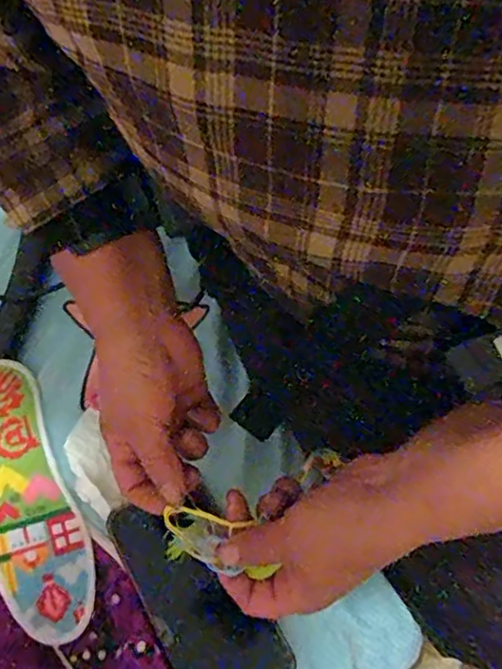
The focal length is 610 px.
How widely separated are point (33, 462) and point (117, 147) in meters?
0.267

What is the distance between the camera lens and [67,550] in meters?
0.443

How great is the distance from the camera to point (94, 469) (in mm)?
468

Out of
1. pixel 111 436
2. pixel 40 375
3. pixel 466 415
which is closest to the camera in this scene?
pixel 466 415

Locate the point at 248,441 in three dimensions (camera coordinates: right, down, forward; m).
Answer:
(-0.002, 0.062, 0.355)

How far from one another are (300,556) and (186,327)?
0.142 metres

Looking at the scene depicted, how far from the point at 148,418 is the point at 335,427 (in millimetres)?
109

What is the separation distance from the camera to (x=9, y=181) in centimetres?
31.6

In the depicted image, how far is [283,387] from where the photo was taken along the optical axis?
34.5cm

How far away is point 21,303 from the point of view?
513 mm

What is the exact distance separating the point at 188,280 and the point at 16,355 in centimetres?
22.7

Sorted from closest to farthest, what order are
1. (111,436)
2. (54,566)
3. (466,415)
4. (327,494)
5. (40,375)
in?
(466,415) < (327,494) < (111,436) < (54,566) < (40,375)

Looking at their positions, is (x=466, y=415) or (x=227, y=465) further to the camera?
(x=227, y=465)

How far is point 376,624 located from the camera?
0.436 meters

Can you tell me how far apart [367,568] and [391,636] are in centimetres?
15.2

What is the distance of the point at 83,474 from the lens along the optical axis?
1.527ft

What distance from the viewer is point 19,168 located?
31.0 cm

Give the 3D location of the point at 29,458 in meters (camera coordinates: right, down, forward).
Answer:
(-0.172, 0.097, 0.465)

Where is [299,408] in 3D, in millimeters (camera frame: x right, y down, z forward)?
(26, 41, 342)

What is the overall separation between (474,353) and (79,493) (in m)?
0.317

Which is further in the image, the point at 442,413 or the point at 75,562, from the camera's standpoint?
the point at 75,562

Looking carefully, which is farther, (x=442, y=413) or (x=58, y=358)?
(x=58, y=358)

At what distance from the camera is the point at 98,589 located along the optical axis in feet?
1.438
